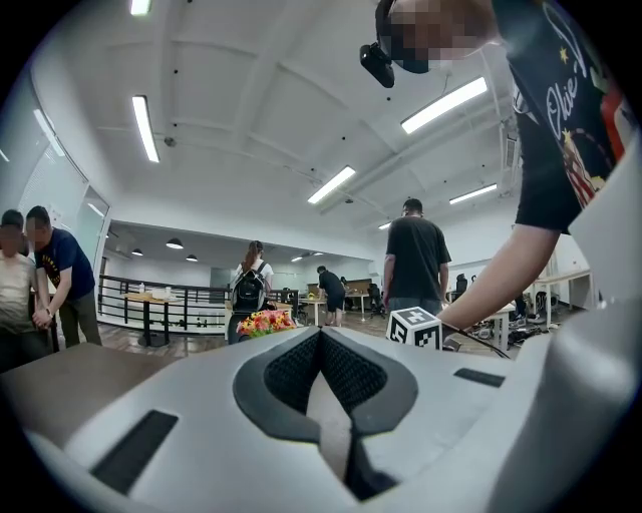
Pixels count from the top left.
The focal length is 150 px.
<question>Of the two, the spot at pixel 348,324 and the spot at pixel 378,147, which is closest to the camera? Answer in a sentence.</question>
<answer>In the comparison between the spot at pixel 348,324 and the spot at pixel 378,147, the closer to the camera is the spot at pixel 378,147.</answer>
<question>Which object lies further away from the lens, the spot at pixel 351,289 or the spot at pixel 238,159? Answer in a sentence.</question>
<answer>Of the spot at pixel 351,289 and the spot at pixel 238,159, the more remote from the camera is the spot at pixel 351,289.</answer>
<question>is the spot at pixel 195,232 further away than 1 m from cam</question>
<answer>yes</answer>
